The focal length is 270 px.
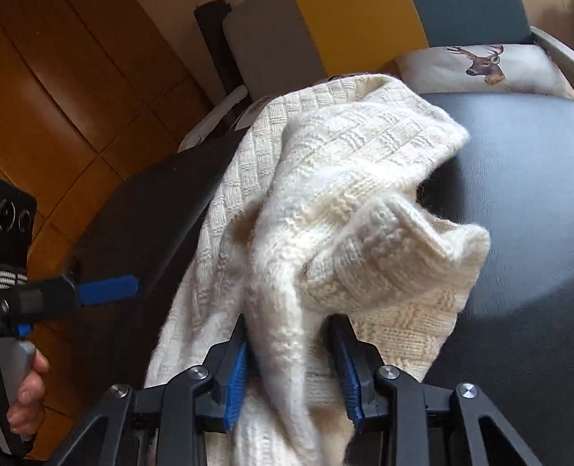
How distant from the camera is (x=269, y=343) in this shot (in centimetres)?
9.4

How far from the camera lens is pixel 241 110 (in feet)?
3.436

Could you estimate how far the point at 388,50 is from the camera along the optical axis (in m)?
0.685

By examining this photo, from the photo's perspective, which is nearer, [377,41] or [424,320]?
[424,320]

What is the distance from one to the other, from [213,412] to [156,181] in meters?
0.741

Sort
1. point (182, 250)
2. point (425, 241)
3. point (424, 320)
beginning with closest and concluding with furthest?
point (425, 241) → point (424, 320) → point (182, 250)

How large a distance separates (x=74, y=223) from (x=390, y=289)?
51.49 inches

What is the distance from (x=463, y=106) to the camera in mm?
277

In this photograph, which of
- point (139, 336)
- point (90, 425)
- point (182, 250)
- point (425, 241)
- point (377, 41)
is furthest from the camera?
point (377, 41)

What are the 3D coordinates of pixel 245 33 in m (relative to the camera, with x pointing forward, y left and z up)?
(0.875, 0.171, 0.811)

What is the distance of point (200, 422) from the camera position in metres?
0.062

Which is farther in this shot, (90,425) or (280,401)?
(280,401)

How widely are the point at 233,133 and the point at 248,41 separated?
2.058 ft

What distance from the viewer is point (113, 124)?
1.072m

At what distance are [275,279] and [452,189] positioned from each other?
197 mm

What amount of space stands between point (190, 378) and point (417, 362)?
0.103 meters

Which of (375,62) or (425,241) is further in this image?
(375,62)

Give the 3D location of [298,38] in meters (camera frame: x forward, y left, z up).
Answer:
(0.797, -0.039, 0.704)

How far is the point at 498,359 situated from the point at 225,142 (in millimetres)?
598

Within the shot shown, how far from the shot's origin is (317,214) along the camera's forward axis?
118mm

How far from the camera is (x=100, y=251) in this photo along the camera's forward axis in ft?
2.017

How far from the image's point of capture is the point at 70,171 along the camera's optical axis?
0.916 m

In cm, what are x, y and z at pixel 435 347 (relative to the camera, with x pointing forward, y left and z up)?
(11.2, -7.4, -5.6)
